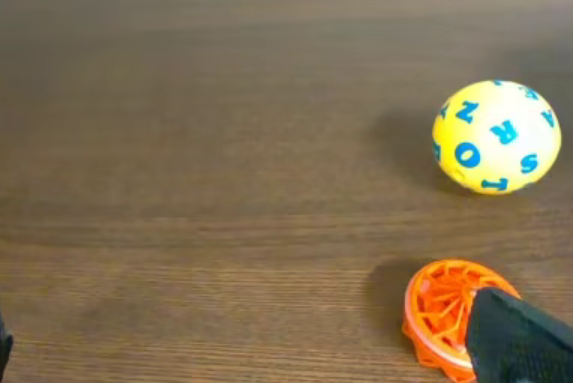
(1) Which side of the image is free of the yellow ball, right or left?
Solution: left
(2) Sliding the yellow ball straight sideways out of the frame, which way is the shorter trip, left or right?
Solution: right
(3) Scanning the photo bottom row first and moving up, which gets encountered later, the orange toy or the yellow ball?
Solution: the yellow ball
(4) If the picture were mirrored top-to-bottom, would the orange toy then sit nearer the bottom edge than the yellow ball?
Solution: no
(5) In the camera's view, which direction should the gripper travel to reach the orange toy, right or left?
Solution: right
